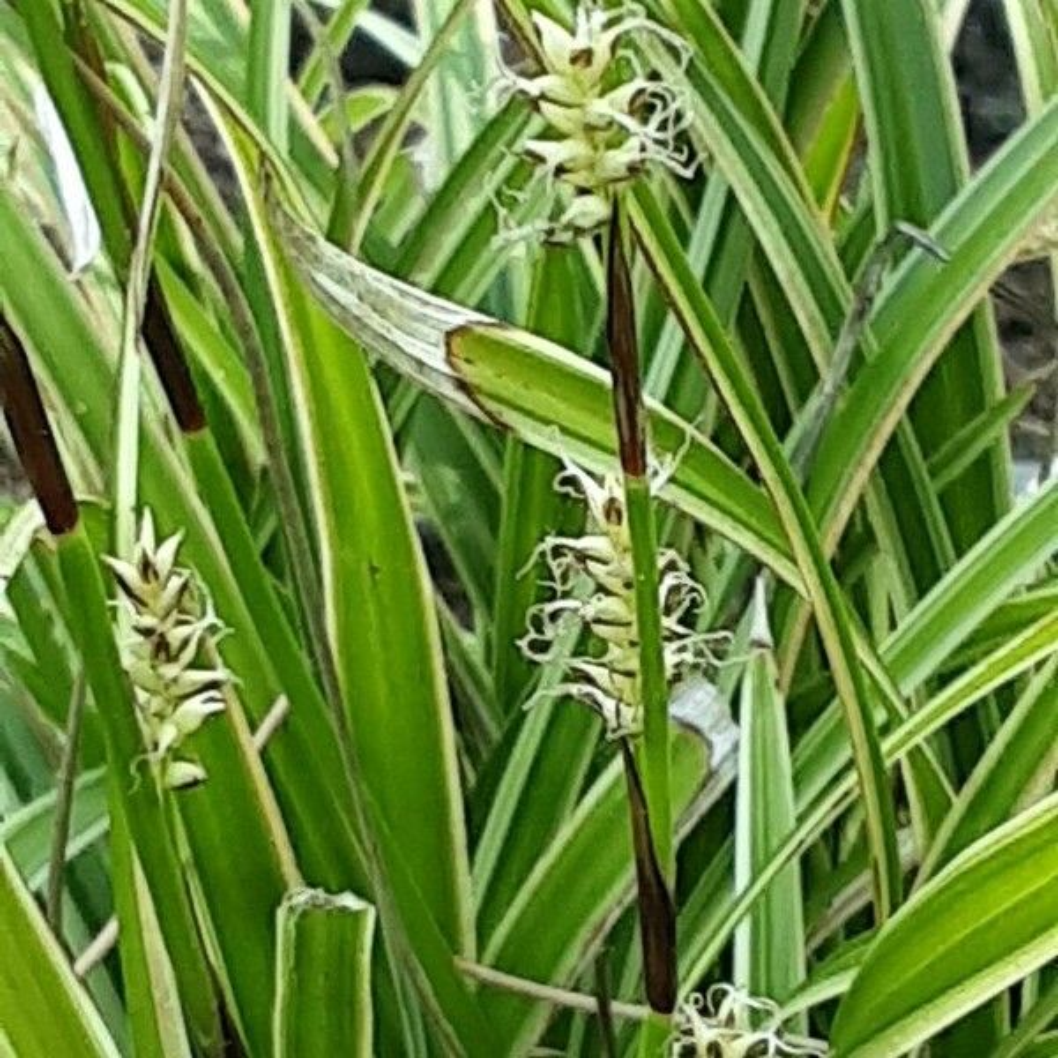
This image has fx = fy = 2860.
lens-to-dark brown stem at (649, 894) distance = 213 mm
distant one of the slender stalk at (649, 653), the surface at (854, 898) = the surface at (854, 898)
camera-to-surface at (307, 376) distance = 281 mm
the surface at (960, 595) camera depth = 297 mm
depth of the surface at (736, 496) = 270 mm
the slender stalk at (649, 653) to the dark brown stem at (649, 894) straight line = 22 mm
